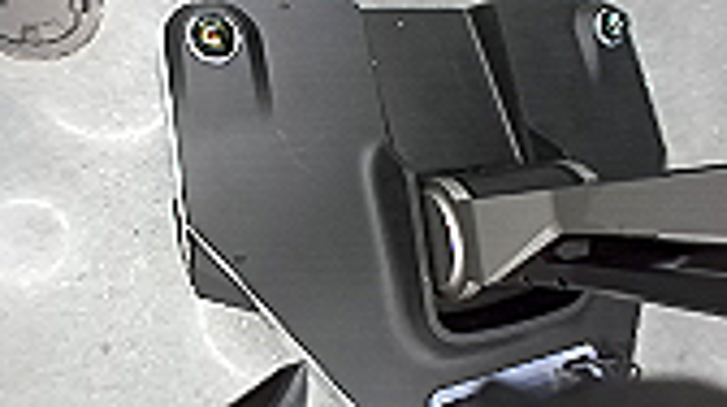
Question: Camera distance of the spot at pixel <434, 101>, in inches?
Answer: 20.3 in

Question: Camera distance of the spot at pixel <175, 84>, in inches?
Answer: 15.7 in

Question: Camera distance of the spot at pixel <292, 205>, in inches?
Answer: 16.0 in

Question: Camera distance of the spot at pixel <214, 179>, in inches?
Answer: 15.5 in

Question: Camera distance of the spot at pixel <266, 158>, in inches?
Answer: 16.1 in

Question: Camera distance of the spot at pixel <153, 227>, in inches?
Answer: 26.3 in

